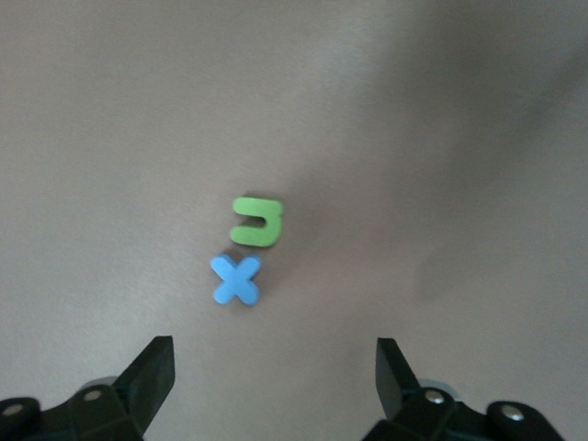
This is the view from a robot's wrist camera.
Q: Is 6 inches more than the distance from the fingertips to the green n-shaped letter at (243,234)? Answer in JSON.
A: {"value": true}
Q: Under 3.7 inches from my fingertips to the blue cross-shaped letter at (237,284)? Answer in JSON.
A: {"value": true}
